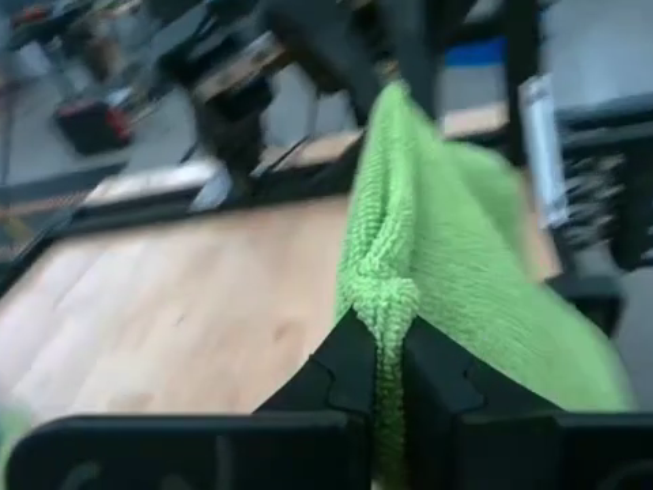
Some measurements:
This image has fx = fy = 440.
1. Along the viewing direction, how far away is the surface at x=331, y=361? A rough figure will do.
0.07 metres
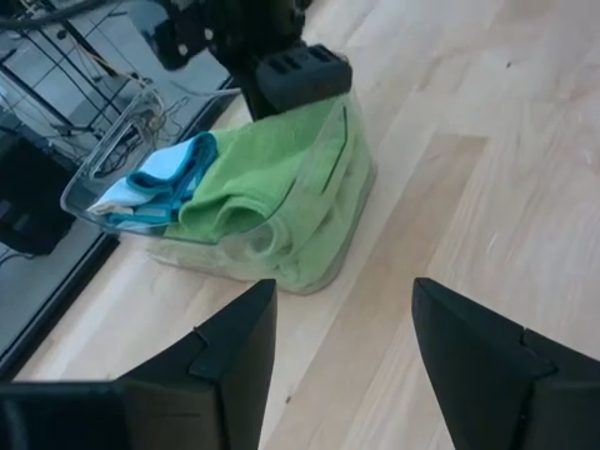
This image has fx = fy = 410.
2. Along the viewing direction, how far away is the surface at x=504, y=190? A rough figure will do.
0.30 metres
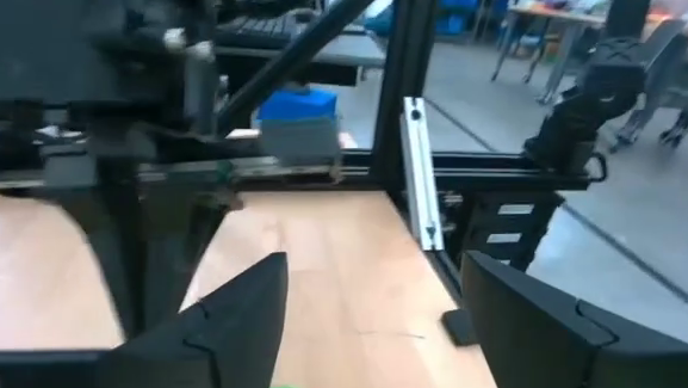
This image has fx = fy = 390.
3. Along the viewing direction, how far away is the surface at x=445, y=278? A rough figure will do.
0.32 metres
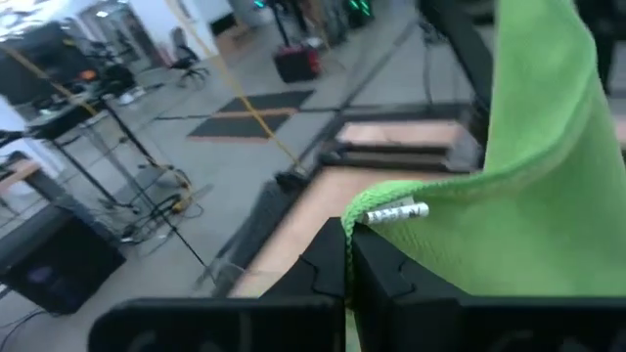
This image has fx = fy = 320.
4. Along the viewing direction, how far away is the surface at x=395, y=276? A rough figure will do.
0.07 metres
